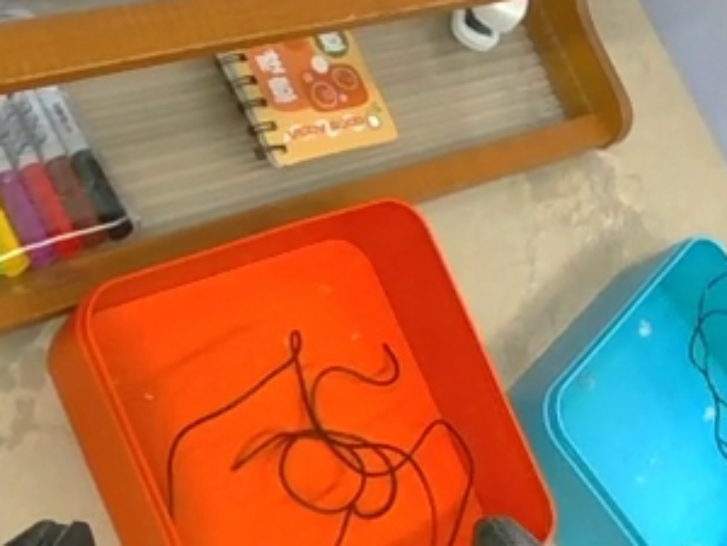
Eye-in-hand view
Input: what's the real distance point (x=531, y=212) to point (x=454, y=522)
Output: 20.2 cm.
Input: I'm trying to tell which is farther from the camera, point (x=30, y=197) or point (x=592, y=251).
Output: Point (x=592, y=251).
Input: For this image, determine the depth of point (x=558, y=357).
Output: 57.2 cm.
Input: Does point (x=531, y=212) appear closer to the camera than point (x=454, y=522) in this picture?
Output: No.
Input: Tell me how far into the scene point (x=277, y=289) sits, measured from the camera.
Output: 52.7 cm.
